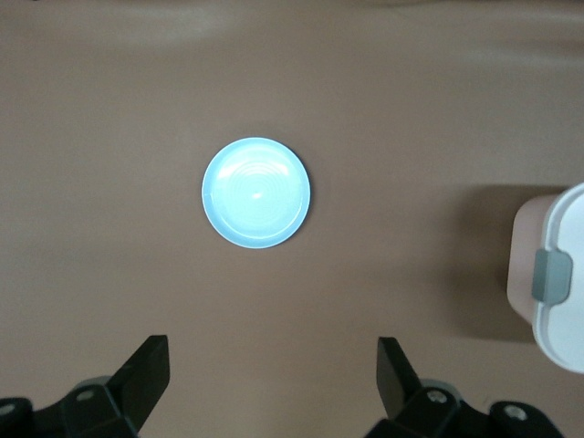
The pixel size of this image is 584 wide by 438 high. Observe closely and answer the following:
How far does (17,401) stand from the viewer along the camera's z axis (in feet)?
0.34

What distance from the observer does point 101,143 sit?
63.1cm

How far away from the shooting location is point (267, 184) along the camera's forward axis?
60.0cm

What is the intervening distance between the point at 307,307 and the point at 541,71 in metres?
0.53

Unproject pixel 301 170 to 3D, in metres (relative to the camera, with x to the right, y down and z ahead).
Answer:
(0.011, -0.086, 0.580)

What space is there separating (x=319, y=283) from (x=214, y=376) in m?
0.27

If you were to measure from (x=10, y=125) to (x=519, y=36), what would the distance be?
88.3cm

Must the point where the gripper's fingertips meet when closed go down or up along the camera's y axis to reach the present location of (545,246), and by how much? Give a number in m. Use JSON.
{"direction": "up", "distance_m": 0.033}

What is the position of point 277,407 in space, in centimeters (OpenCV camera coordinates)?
(-3.1, 33.9, 64.5)

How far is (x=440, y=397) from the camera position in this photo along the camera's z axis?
104 mm

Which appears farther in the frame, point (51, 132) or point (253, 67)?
point (51, 132)

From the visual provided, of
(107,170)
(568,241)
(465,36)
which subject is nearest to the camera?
(568,241)

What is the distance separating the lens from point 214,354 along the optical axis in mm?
648

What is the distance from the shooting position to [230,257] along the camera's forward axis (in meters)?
0.63

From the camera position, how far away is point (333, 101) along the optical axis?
579 mm

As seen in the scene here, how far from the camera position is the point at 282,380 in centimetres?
63.9

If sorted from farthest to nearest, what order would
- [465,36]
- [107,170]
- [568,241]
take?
[107,170], [465,36], [568,241]

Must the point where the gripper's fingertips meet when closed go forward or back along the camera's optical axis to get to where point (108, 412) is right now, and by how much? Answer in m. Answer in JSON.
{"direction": "back", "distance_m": 0.069}

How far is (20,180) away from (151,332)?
14.85 inches

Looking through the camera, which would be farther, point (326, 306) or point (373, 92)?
point (326, 306)

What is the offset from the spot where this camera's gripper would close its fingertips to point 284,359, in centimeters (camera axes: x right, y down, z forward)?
(-0.9, 18.2, 47.0)

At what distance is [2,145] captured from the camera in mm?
653

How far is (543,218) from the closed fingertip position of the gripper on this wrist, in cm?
43.8

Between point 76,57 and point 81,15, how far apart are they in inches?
2.74

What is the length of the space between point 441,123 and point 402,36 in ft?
0.49

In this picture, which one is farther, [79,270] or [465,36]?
[79,270]

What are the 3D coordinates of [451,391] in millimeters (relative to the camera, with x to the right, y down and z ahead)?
(48, 52, 108)
